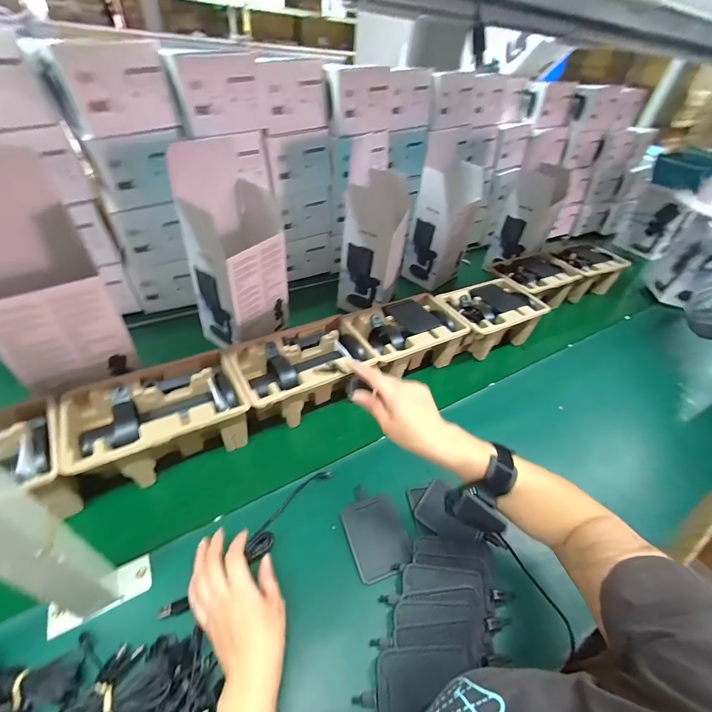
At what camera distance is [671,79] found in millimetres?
1355

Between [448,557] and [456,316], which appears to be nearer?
[448,557]

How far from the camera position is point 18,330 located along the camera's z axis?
1.489ft

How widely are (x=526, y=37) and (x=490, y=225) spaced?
1.799ft

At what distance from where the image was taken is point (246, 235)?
712mm

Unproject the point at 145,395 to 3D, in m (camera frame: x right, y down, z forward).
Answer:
(-0.311, 0.058, 0.504)

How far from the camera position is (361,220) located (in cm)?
72.4

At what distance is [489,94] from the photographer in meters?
1.002

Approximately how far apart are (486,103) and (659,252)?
931 mm

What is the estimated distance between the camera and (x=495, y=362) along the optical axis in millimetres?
837

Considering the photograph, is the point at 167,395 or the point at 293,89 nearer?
the point at 167,395

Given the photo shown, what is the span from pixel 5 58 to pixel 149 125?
18.2 cm

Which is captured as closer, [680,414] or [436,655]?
[436,655]

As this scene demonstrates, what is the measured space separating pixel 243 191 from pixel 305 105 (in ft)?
0.767

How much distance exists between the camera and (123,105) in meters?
0.558

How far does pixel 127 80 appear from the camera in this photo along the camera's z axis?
54.5 centimetres

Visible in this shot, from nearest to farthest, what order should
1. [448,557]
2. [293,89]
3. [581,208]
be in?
[448,557] < [293,89] < [581,208]

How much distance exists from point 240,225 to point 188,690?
0.699 meters

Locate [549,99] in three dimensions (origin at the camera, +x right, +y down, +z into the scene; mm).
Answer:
(633, -839, 1119)

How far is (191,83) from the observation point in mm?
565

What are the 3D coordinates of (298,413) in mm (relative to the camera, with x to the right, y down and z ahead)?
(-99, 98, 582)

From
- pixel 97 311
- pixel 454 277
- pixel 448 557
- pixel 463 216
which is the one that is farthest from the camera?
pixel 454 277

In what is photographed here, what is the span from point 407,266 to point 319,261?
262 mm
